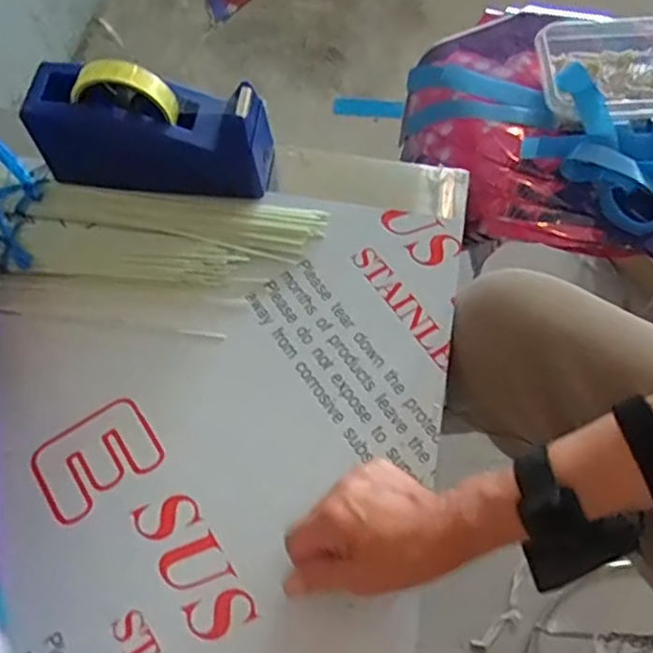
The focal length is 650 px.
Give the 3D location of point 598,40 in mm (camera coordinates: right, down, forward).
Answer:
(282, -296, 657)

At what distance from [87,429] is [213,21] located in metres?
1.097

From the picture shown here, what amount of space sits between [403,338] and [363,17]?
1.054m

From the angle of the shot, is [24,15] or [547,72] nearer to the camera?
[547,72]

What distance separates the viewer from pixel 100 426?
541 mm

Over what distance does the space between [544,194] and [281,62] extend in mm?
850

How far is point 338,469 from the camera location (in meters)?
0.520

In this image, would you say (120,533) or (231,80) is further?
(231,80)

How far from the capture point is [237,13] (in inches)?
54.02

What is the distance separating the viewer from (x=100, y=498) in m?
0.518

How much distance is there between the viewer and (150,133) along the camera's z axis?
0.568 m

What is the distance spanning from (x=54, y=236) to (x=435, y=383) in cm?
37.1

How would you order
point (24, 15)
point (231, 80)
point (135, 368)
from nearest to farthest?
point (135, 368) → point (24, 15) → point (231, 80)

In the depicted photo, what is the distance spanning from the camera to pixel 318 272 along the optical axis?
588 mm

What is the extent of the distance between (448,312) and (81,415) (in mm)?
319

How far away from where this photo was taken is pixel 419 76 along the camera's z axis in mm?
719

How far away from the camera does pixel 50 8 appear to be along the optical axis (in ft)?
3.978

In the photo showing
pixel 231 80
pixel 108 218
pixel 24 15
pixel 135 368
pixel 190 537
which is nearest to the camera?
pixel 190 537

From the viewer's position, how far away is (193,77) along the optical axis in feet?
4.390

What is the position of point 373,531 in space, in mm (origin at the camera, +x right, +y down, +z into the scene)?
(30, 131, 423)

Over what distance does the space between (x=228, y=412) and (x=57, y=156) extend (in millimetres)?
283

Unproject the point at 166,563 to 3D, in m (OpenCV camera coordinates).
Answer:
(-0.119, 0.175, 0.497)

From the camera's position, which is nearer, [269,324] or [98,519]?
[98,519]
